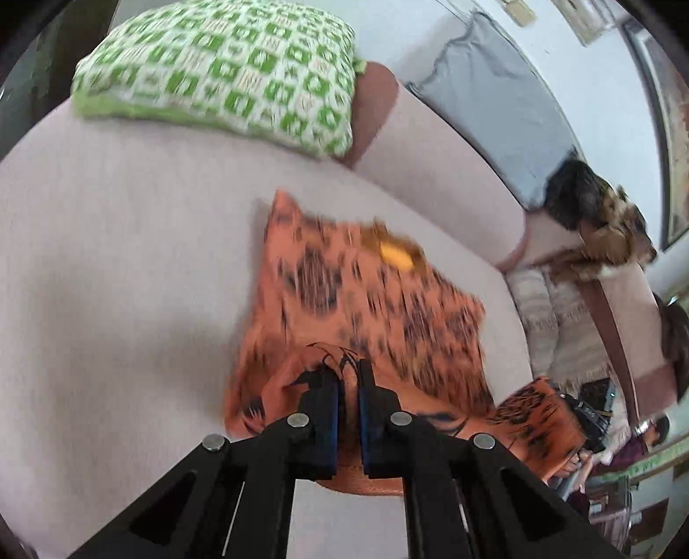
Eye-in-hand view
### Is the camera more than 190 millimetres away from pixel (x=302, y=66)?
yes

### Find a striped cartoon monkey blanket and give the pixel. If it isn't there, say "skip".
skip

